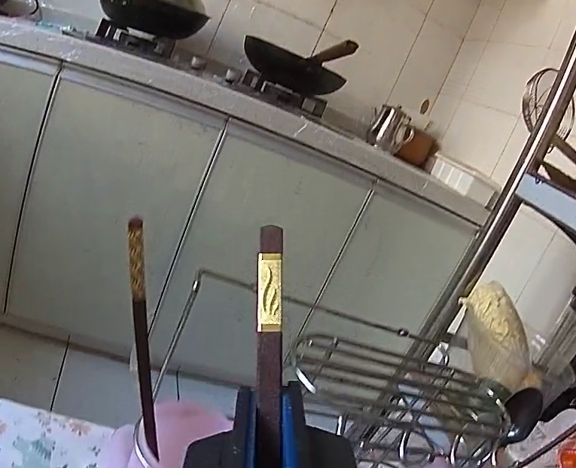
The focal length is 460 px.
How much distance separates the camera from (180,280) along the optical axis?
44.52 inches

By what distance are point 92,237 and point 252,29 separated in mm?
880

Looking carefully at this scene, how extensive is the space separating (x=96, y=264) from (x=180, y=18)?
2.224 feet

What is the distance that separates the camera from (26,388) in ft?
3.068

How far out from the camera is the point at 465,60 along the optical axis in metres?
1.556

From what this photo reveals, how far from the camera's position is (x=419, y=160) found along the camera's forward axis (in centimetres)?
145.1

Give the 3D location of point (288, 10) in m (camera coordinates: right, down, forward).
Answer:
(0.006, -0.763, 1.449)

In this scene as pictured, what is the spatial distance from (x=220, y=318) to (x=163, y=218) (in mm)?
318

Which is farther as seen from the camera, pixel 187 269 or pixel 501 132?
pixel 501 132

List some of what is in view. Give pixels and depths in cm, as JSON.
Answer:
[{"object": "dark gold-banded chopstick", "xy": [268, 310], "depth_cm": 12.8}, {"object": "pink cup", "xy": [147, 460], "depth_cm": 21.3}, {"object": "floral cloth", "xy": [4, 460], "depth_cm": 30.0}]

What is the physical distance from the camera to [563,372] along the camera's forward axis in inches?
25.97

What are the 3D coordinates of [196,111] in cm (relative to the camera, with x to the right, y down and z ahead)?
(-19.8, -27.0, 98.0)

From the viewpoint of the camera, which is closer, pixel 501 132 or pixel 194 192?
pixel 194 192

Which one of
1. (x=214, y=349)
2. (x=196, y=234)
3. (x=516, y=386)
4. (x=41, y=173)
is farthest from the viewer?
(x=214, y=349)

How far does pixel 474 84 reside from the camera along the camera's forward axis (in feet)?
4.852

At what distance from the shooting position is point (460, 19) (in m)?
1.573

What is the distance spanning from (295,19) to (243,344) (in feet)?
3.508

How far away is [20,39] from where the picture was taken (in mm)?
812
